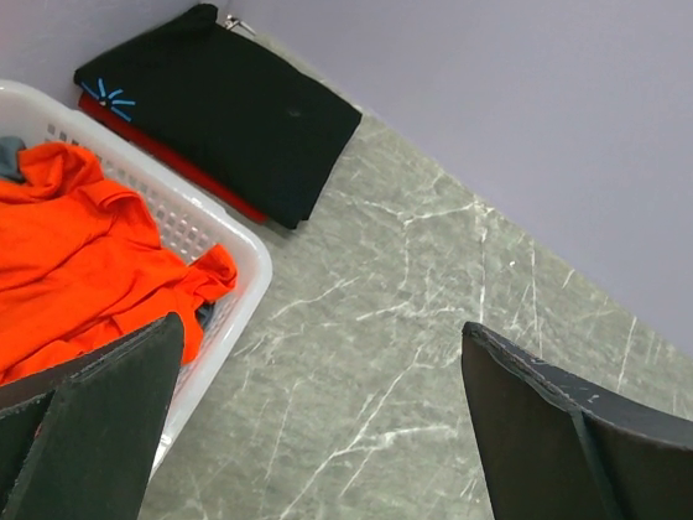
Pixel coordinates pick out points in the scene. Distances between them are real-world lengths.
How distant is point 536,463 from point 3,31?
437 mm

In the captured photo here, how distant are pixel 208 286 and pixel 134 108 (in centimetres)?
21.5

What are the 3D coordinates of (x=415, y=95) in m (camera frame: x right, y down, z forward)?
(0.100, -0.239, 0.712)

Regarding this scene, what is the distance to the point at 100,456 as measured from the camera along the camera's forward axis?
0.098 m

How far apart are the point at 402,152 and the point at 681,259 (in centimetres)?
45.5

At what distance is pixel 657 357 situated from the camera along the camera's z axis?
0.812m

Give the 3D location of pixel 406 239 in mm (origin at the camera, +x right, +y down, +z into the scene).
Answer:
(80, -27, 648)

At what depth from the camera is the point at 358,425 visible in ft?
1.569

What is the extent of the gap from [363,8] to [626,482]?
0.696 metres

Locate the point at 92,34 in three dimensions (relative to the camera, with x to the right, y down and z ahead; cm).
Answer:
(-23.5, -20.9, 44.6)

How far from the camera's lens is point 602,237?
2.496ft

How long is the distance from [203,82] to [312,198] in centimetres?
17.9

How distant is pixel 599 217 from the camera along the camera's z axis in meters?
0.738

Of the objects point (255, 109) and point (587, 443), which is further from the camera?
point (255, 109)

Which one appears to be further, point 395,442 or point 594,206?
point 594,206

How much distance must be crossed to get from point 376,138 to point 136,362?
65.1cm

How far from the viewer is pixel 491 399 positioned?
0.118 meters

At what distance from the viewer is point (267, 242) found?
1.753 ft

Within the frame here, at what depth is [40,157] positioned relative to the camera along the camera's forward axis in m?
0.377

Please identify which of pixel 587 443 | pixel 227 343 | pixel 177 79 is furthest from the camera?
pixel 177 79

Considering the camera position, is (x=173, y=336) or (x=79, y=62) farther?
(x=79, y=62)

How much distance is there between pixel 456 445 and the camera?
52.4 centimetres

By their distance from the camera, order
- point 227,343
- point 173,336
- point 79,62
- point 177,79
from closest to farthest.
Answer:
point 173,336, point 227,343, point 79,62, point 177,79
